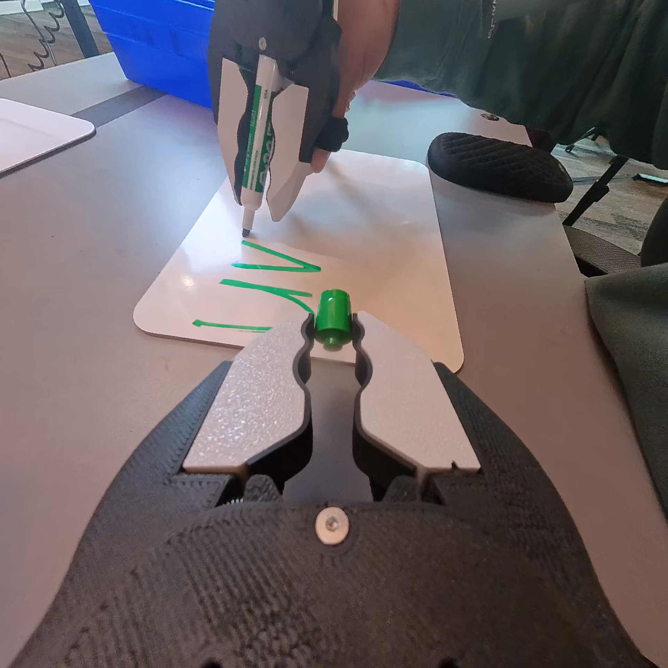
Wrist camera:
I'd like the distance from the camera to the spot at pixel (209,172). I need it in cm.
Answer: 30.7
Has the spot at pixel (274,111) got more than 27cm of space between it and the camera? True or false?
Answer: false
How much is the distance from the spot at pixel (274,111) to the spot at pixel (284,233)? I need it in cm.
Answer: 8.9
